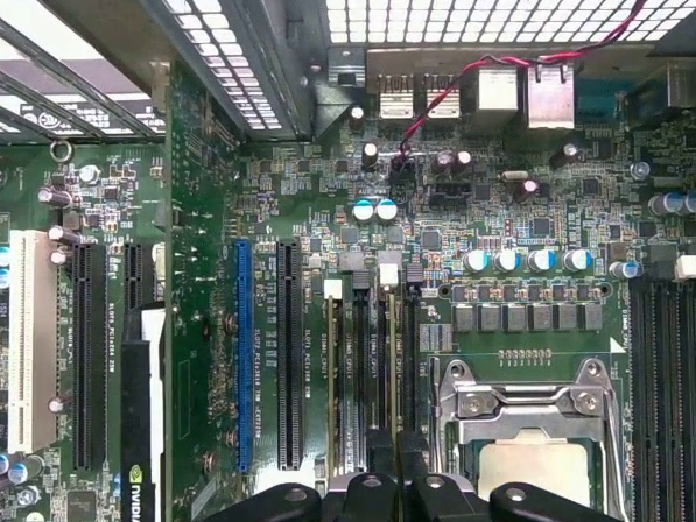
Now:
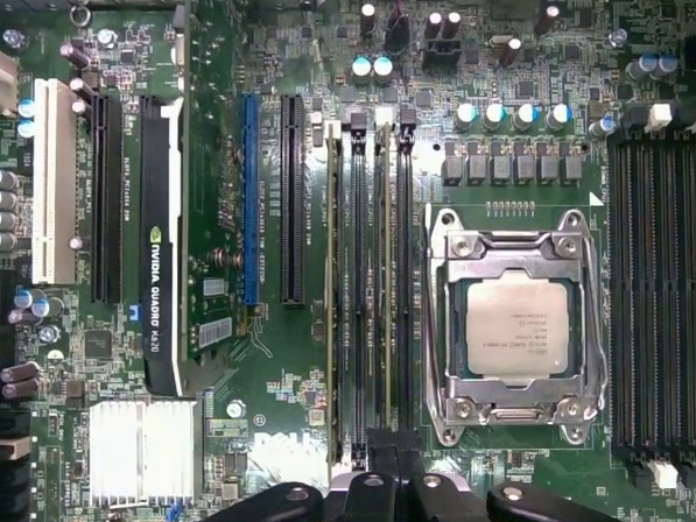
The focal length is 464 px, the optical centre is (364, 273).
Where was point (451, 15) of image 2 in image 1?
[461, 155]
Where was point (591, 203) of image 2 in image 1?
[612, 350]
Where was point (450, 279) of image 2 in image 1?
[461, 440]
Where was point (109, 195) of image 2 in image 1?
[91, 351]
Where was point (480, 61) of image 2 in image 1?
[492, 196]
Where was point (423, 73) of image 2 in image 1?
[430, 211]
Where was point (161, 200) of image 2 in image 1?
[141, 435]
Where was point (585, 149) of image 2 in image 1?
[605, 292]
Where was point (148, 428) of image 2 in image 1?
out of view
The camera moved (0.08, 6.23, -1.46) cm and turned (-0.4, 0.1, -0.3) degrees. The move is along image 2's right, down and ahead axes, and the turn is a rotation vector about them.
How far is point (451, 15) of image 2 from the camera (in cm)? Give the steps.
Match in image 1: (461, 155)
Lens distortion: small
Corrected for the turn = (461, 155) rotated by (0.4, -0.1, 0.3) degrees = (461, 152)
Parallax in y = 152 - 15 = 137 px
Pixels from centre = 152 - 273 = -121 px
Depth = (focal length · move down - pixels from centre · move ahead) / parallax = (464 · 6.23 - (-121) · (-1.46)) / 137 = (2890.72 - 176.66) / 137 = 2714.06 / 137 = 19.8 cm
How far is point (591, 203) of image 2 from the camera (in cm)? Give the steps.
Match in image 1: (612, 350)
Lens distortion: small
Corrected for the turn = (612, 350) rotated by (0.4, -0.1, 0.3) degrees = (610, 348)
Parallax in y = 348 - 203 = 145 px
Pixels from centre = 348 - 273 = 75 px
Depth = (focal length · move down - pixels from centre · move ahead) / parallax = (464 · 6.23 - 75 · (-1.46)) / 145 = (2890.72 - (-109.5)) / 145 = 3000.22 / 145 = 20.7 cm
